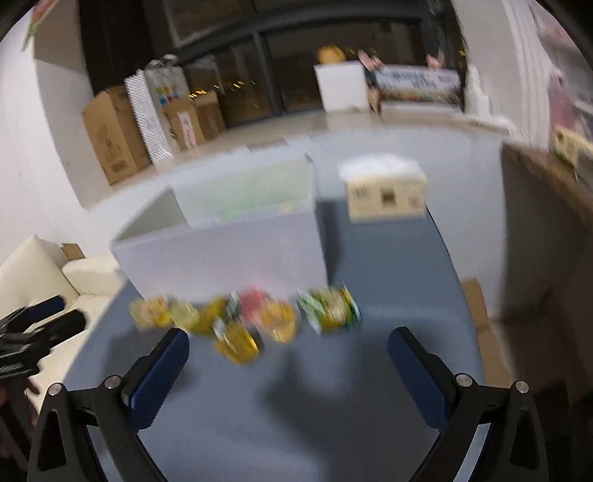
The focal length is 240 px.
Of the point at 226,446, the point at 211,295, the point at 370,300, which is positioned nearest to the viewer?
the point at 226,446

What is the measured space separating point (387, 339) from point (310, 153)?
0.399 metres

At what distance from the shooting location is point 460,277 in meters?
0.619

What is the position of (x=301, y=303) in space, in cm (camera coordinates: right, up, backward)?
(0.6, -6.4, -24.5)

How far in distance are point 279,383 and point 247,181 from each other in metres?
0.330

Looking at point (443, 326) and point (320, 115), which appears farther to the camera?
point (320, 115)

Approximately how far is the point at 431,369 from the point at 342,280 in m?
0.229

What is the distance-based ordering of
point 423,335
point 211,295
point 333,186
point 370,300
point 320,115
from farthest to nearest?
point 320,115 → point 333,186 → point 211,295 → point 370,300 → point 423,335

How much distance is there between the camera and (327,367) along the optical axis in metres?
0.205

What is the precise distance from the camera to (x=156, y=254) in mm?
255

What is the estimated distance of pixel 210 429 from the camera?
0.164m

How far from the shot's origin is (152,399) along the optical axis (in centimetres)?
5.9

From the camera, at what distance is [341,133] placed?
1.503 feet

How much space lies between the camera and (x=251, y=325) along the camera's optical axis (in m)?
0.264

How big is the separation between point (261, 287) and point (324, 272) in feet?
0.250

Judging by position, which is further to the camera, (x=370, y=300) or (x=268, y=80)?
(x=268, y=80)

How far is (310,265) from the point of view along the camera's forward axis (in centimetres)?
25.5

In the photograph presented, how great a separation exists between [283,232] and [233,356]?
0.130 meters

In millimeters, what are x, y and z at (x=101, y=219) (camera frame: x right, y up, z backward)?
(-734, 101, -687)

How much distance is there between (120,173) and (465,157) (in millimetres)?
1161

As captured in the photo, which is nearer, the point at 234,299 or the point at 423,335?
the point at 423,335

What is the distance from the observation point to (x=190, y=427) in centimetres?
16.5

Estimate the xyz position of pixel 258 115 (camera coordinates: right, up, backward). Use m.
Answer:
(-0.164, 0.565, -0.965)
